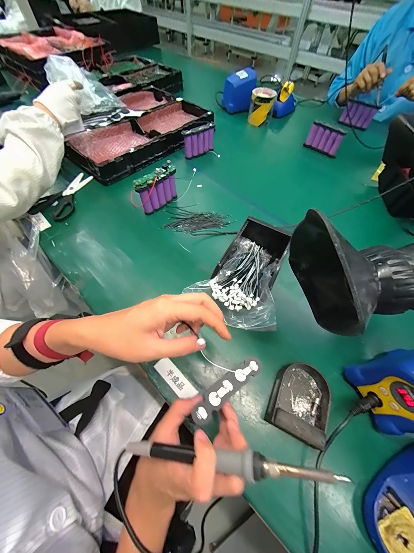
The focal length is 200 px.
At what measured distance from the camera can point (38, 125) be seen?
1.586 ft

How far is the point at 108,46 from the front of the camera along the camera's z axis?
943 millimetres

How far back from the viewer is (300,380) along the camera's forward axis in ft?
1.093

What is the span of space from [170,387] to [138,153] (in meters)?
0.624

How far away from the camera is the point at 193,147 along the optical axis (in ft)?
2.108

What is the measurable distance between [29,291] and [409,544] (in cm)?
89.7

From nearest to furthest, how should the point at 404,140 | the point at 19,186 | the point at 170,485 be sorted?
the point at 170,485, the point at 19,186, the point at 404,140

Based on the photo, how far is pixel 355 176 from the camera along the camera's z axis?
0.677m

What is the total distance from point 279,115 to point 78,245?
91.5 centimetres

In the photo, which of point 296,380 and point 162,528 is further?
point 296,380

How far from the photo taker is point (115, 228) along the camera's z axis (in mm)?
500

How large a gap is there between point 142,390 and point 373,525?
39.3 centimetres

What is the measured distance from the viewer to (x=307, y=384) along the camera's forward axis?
0.330m

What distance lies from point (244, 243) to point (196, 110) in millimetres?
655

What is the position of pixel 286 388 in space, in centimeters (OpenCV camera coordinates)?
(12.8, 18.1, 32.6)

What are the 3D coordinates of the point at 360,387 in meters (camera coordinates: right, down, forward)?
(0.243, 0.175, 0.318)

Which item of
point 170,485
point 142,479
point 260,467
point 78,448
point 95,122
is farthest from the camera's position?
point 95,122

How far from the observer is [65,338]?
8.99 inches

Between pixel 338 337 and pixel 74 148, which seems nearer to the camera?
pixel 338 337

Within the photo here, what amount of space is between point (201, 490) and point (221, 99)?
3.725ft

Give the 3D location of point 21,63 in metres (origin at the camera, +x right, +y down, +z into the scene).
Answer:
(-0.923, -1.057, 1.001)

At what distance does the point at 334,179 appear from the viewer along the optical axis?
71.7 centimetres

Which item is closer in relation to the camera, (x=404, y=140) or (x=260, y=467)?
(x=260, y=467)
